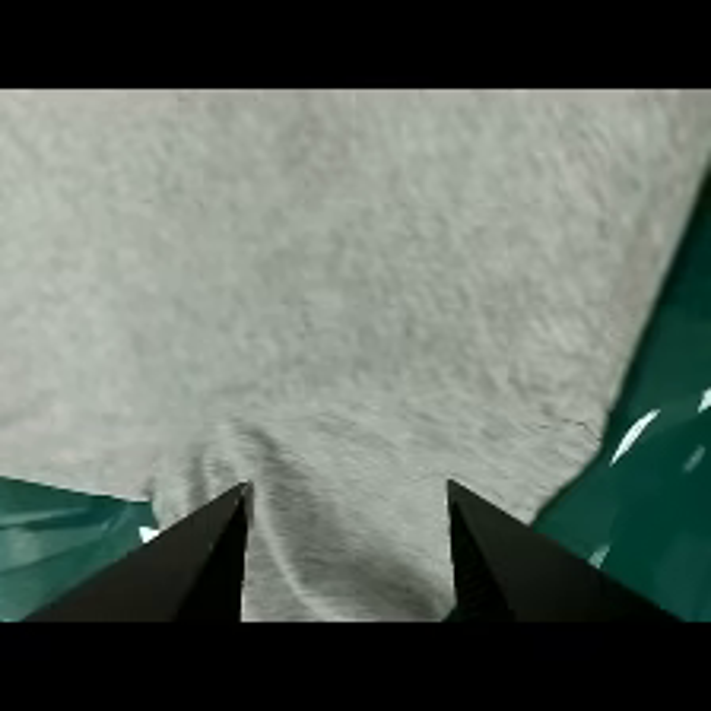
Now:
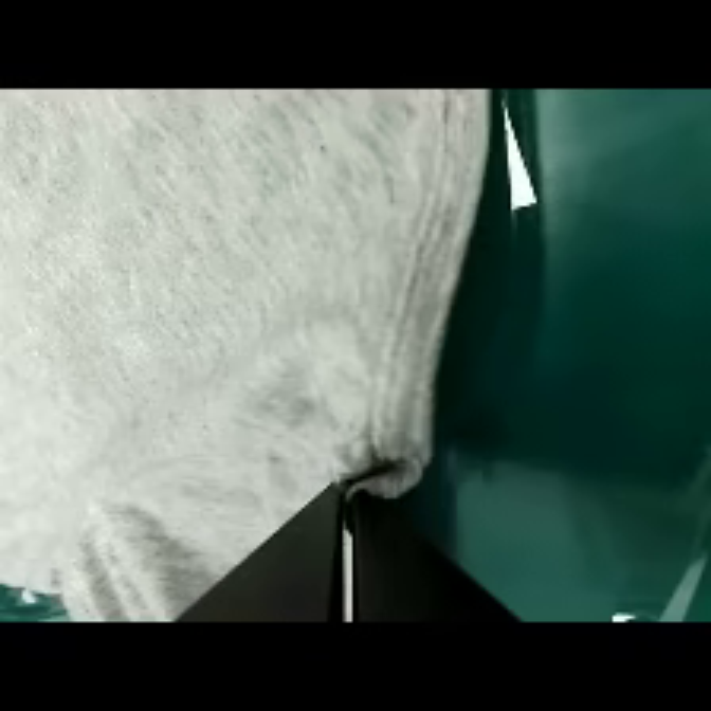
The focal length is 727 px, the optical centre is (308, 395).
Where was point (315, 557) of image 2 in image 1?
on the gripper
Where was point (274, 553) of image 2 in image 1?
on the gripper
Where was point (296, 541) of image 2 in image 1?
on the gripper
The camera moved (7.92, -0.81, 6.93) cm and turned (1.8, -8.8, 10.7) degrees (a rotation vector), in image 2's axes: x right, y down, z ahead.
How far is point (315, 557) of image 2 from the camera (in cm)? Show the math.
Same point in image 1: it moves with the camera, so can't triangulate
Depth by eye ≈ 12.6 cm
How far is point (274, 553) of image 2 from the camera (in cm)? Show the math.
Same point in image 1: it moves with the camera, so can't triangulate
Depth by eye ≈ 12.7 cm
